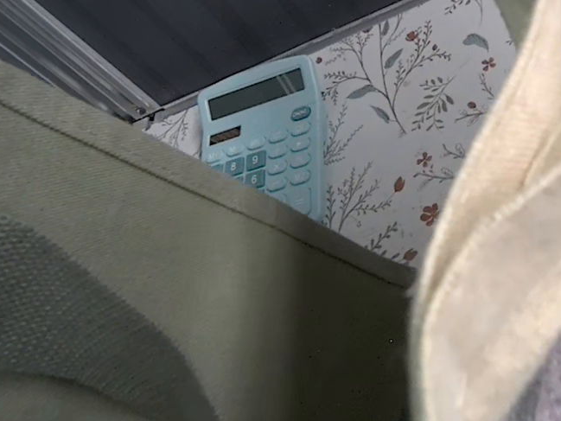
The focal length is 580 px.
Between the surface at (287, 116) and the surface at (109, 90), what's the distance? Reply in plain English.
Straight-line distance, the surface at (287, 116) to the surface at (109, 90): 26.0 centimetres.
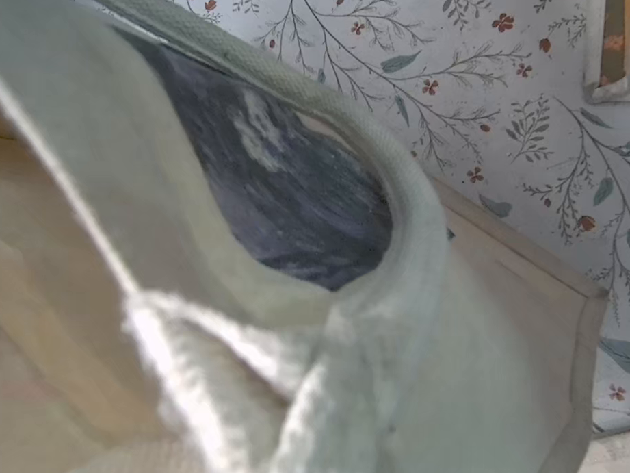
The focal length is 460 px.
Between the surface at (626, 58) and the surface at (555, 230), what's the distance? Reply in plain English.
Straight-line distance, the surface at (626, 58) to the surface at (555, 230): 13.1 centimetres.
